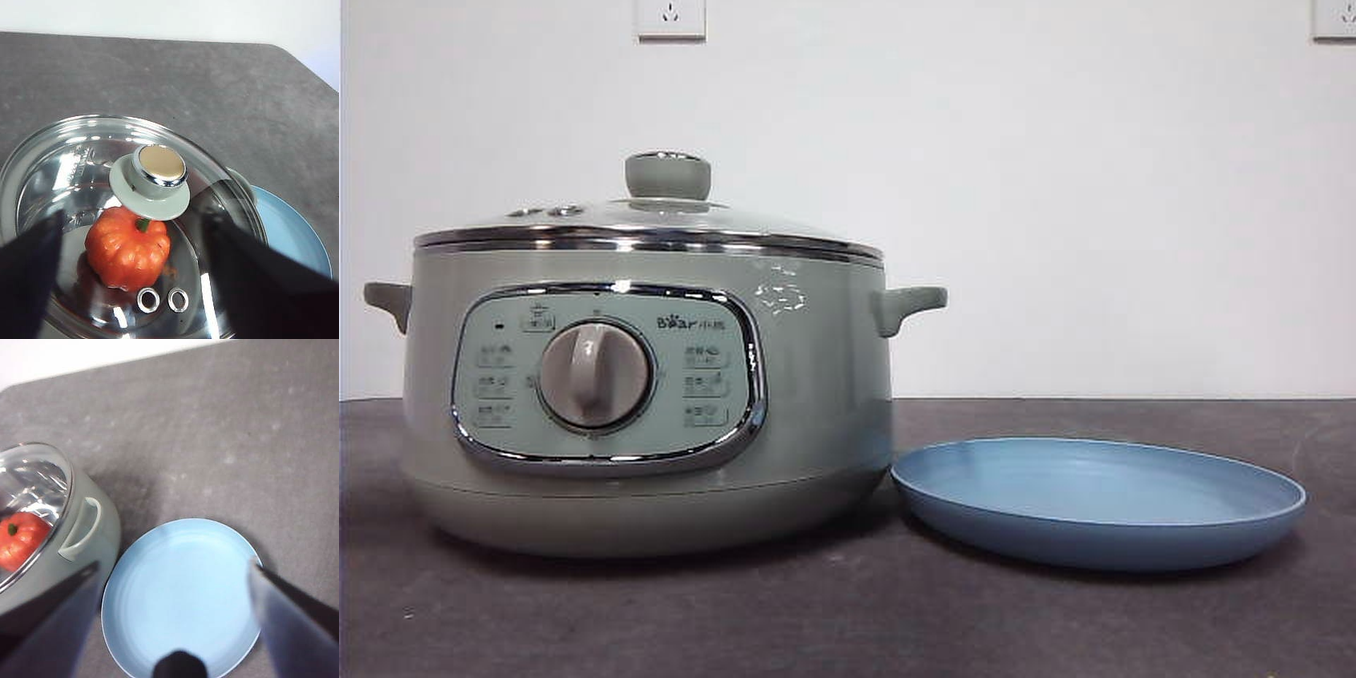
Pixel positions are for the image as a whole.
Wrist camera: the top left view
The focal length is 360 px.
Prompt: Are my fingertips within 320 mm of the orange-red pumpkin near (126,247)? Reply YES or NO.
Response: YES

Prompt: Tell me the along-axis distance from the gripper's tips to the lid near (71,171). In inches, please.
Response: 8.9 in or so.

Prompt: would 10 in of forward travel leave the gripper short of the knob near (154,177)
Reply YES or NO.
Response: NO

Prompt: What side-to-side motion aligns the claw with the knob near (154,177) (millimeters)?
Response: Roughly 15 mm right.

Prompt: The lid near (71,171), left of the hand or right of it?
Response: Pretty sure it's left.

